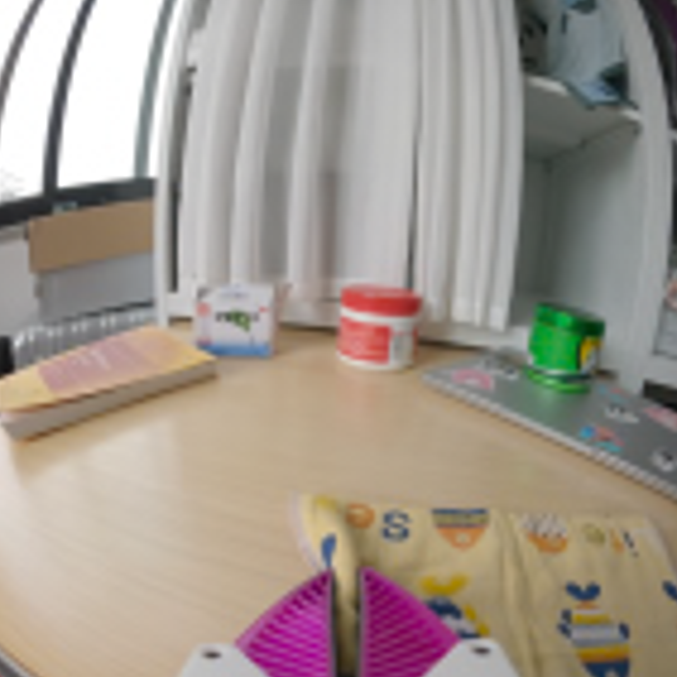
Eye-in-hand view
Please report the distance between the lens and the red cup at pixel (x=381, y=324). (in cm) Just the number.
47.4
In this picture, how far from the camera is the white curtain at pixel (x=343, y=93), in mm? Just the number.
545
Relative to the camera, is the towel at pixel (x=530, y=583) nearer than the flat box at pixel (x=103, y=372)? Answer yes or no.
yes
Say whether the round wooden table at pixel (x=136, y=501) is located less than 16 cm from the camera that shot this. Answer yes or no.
no
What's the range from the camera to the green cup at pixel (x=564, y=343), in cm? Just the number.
41.8
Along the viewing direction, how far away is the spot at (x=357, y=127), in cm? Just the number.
55.6
